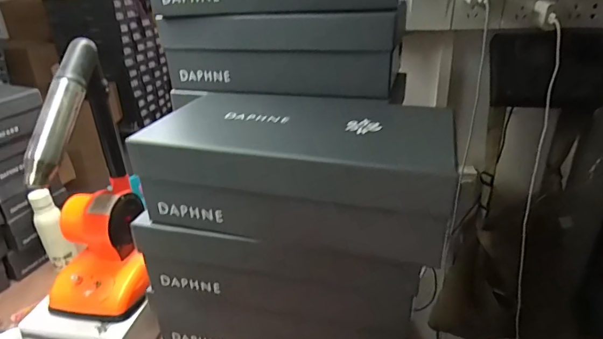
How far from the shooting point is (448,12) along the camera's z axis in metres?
0.729

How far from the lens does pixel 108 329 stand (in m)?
0.776

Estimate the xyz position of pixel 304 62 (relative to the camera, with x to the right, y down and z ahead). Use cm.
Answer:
(0.4, -13.2, 50.1)

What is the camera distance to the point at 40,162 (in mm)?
655

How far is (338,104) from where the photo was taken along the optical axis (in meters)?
0.454

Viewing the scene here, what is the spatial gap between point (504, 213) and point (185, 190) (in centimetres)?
69.0

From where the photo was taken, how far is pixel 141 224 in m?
0.435

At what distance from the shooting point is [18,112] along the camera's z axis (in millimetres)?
962

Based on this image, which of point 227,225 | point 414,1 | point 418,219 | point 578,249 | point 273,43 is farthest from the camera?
point 578,249

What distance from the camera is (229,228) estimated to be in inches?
15.82

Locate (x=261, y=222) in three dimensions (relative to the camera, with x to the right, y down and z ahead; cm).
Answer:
(-3.9, 5.1, 39.1)

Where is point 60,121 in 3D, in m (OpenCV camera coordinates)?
(-0.408, -0.081, 0.685)

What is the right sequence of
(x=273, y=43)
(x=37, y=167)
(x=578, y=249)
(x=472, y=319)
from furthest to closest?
1. (x=472, y=319)
2. (x=578, y=249)
3. (x=37, y=167)
4. (x=273, y=43)

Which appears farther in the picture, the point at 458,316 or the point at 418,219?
the point at 458,316

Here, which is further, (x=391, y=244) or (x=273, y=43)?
(x=273, y=43)

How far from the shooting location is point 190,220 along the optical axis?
411mm

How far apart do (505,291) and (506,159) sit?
1.089ft

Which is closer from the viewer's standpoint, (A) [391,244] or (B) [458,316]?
(A) [391,244]

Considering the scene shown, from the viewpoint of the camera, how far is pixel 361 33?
45.4 cm

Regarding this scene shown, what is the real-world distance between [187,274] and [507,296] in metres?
0.788

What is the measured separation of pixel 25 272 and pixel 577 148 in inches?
52.44

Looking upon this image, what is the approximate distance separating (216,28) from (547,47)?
52.4cm

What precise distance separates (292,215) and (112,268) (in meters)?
0.598
